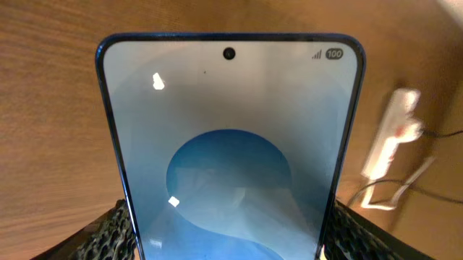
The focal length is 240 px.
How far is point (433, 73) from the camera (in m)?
0.582
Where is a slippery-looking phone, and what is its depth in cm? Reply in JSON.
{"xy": [230, 104], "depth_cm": 6.8}
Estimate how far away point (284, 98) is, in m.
0.067
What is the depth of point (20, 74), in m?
0.178
